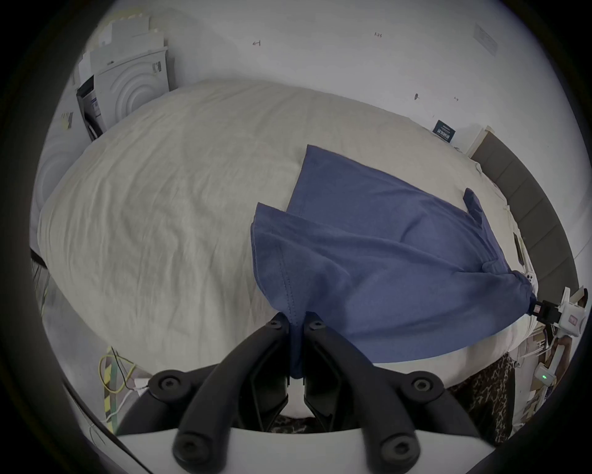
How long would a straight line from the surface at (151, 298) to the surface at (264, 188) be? 20.3 cm
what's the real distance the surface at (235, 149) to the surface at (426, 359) 44.9 cm
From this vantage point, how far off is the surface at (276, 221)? 20.9 cm
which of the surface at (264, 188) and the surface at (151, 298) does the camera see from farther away the surface at (264, 188)
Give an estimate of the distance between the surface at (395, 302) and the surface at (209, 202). 27.1 cm
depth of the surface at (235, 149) 28.3 cm
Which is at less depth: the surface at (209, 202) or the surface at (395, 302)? the surface at (395, 302)
